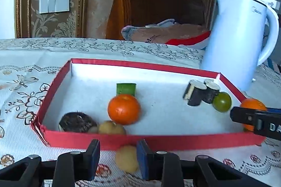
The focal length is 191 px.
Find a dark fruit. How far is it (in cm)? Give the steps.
Location: (76, 122)
Endpoints: (59, 122), (96, 122)
Apparent size = 96 - 59 = 37 px
Physical size ≈ 4.2 cm
Depth = focal length * physical size / apparent size = 191 * 4.2 / 37 = 21.7 cm
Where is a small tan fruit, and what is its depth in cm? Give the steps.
Location: (111, 127)
Endpoints: (98, 127), (123, 127)
Apparent size = 123 - 98 = 25 px
Physical size ≈ 2.8 cm
Depth = focal length * physical size / apparent size = 191 * 2.8 / 25 = 21.4 cm
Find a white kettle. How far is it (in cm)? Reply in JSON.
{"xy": [240, 41], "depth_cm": 35.8}
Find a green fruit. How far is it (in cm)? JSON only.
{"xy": [222, 101], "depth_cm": 28.9}
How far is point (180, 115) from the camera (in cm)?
28.3
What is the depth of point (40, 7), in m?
0.798
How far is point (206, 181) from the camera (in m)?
0.069
